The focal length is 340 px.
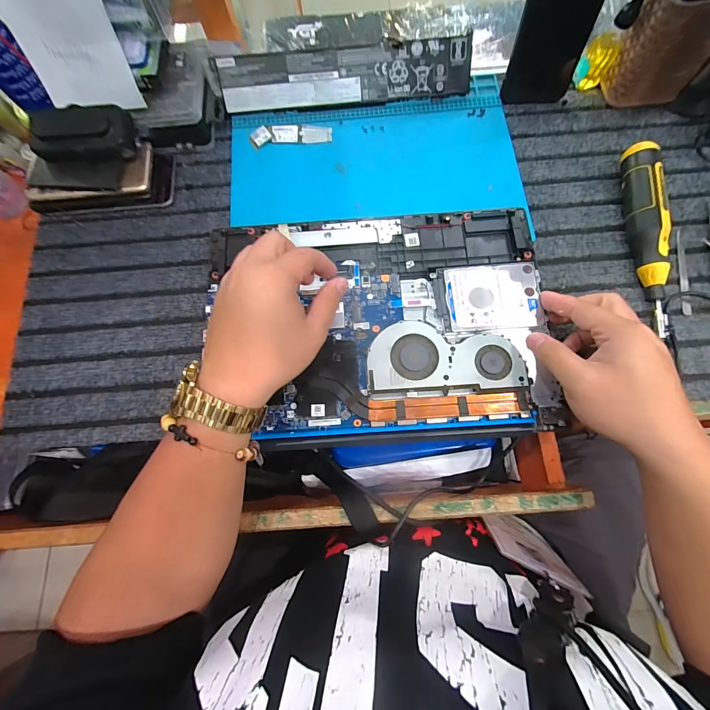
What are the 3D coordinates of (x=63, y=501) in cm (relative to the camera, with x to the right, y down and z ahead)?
(-31.3, 15.8, 37.1)

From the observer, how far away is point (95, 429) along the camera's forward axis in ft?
1.158

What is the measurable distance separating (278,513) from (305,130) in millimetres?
450

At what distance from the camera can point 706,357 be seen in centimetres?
35.4

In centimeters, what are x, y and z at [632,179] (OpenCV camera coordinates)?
(31.1, -19.6, 38.5)

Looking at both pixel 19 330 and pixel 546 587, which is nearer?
pixel 546 587

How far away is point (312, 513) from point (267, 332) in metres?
0.187

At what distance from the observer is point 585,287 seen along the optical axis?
379 mm

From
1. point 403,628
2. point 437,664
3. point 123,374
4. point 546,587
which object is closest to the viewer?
point 437,664

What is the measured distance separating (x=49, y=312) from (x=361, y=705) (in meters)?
0.475

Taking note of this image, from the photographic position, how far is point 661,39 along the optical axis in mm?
371

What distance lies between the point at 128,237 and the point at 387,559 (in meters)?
0.460

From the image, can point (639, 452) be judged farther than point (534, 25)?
No

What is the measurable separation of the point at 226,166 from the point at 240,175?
0.104 ft

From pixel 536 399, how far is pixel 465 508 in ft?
0.408

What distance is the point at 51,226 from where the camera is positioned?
42.4 cm

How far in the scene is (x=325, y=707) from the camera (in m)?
0.191

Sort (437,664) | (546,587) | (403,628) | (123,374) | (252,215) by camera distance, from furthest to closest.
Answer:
1. (252,215)
2. (123,374)
3. (546,587)
4. (403,628)
5. (437,664)

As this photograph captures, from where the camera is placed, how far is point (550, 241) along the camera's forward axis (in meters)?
0.395

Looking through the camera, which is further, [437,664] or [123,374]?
[123,374]

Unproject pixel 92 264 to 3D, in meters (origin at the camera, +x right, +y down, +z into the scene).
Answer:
(-0.318, -0.110, 0.417)

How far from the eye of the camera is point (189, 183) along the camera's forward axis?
43.4 cm

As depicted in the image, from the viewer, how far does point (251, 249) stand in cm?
28.0
